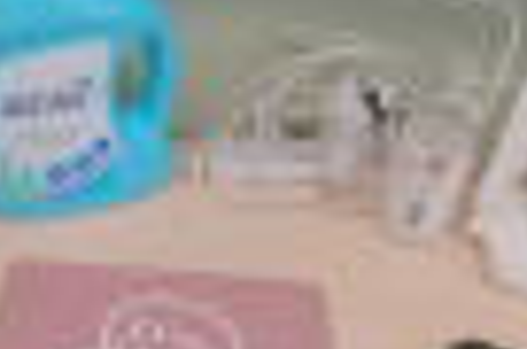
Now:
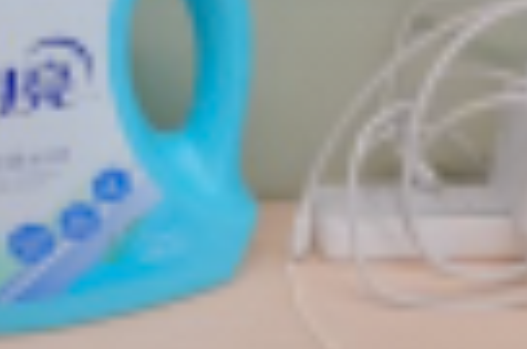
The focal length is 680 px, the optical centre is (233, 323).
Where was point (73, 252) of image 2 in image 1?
[78, 178]
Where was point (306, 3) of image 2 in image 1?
[213, 31]
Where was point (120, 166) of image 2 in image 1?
[105, 136]
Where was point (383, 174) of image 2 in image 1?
[252, 129]
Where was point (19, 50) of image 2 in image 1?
[62, 82]
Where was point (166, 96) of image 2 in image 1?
[126, 79]
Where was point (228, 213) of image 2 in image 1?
[159, 156]
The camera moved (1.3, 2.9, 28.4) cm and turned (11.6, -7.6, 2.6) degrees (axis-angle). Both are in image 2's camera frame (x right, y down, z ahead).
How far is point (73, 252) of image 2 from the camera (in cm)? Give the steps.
Match in image 1: (78, 178)
Lens distortion: too large to triangulate
Depth by eye ~ 29.3 cm
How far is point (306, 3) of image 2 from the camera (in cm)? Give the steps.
Match in image 1: (213, 31)
Lens distortion: too large to triangulate
Depth by eye ~ 34.2 cm
